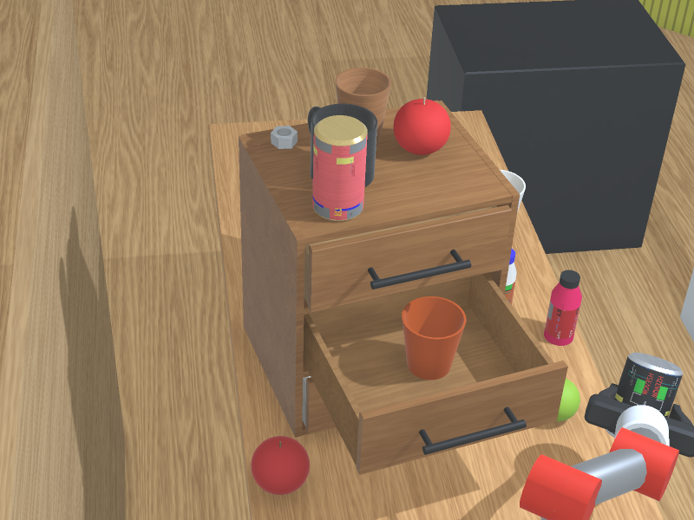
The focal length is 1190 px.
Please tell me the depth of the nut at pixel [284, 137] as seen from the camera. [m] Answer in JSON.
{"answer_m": 1.63}
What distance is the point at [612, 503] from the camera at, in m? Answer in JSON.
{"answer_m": 1.63}
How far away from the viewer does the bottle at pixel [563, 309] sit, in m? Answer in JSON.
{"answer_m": 1.83}
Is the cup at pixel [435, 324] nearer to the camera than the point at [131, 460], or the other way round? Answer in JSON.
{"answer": "cup at pixel [435, 324]"}
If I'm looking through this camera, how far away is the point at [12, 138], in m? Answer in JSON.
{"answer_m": 3.87}
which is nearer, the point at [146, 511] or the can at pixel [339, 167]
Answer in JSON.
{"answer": "can at pixel [339, 167]"}
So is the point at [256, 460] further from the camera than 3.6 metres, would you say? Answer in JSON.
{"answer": false}
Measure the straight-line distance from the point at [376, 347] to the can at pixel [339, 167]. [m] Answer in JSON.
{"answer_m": 0.32}
